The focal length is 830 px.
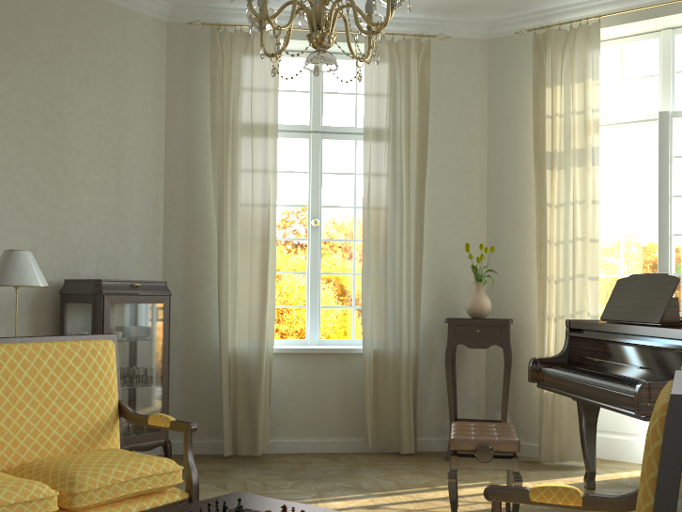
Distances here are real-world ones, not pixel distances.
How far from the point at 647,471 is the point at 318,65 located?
198 centimetres

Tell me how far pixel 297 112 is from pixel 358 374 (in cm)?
231

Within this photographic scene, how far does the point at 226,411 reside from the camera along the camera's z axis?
6.52 meters

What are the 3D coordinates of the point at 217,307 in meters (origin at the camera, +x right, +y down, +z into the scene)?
(-1.00, 0.42, 6.77)

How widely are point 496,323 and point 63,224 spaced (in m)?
3.34

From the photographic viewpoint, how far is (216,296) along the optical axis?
6.77 metres

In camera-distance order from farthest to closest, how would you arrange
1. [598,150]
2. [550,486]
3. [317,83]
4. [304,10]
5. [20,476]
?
1. [317,83]
2. [598,150]
3. [20,476]
4. [304,10]
5. [550,486]

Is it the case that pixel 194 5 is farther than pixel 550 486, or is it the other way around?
pixel 194 5

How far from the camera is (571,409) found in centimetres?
637

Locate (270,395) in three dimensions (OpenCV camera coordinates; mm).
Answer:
(-566, 1110, 6630)

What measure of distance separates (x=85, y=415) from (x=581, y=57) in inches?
180

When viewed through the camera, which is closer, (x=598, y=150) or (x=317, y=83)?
(x=598, y=150)

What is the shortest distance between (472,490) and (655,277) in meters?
1.94

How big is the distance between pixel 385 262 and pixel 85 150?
2.47 metres

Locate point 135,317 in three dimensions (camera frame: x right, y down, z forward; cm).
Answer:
(-143, 43, 583)

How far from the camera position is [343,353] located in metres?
6.87

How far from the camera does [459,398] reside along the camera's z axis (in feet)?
22.9

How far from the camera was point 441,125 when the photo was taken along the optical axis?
706 cm

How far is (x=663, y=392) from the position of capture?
2.14m

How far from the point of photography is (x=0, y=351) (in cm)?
361

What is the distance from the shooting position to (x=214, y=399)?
6.73 meters

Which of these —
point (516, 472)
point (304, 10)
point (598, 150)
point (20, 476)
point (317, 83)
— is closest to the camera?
point (304, 10)
